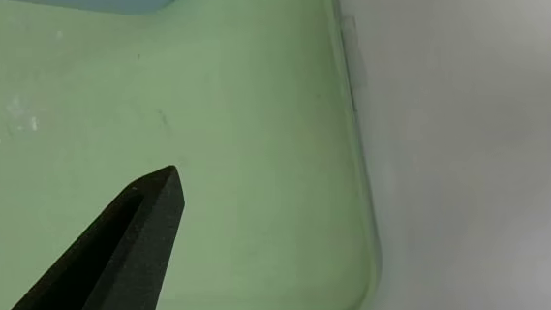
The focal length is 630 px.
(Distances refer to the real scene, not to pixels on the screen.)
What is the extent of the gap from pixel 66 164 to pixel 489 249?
0.778 ft

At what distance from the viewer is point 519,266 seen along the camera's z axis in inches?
9.59

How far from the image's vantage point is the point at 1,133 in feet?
1.293

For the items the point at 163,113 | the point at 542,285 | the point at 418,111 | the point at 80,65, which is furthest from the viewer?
the point at 80,65

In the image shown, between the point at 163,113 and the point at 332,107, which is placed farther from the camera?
the point at 163,113

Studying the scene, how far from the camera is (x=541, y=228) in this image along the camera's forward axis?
239 mm

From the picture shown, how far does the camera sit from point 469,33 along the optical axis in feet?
0.822

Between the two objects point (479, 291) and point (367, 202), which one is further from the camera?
point (367, 202)

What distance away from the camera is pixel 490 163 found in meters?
0.248

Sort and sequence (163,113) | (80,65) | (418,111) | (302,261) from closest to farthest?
(418,111) → (302,261) → (163,113) → (80,65)

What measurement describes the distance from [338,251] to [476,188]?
7.0 cm

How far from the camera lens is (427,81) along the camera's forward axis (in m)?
0.260

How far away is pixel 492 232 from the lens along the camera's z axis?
0.249m

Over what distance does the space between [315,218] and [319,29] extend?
84 mm

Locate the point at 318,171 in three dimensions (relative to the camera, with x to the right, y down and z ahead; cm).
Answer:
(2.0, 0.8, 28.7)

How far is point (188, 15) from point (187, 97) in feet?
0.128

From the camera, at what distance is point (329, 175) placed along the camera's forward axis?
285 mm

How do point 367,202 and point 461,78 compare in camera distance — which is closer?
point 461,78

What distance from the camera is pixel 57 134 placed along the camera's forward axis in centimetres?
37.0

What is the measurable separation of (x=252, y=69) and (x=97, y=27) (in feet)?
0.318

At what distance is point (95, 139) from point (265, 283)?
0.125 meters

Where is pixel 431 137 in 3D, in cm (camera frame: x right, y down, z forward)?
(6.6, -0.8, 26.1)

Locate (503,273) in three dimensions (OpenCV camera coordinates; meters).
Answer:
(0.094, 0.049, 0.247)
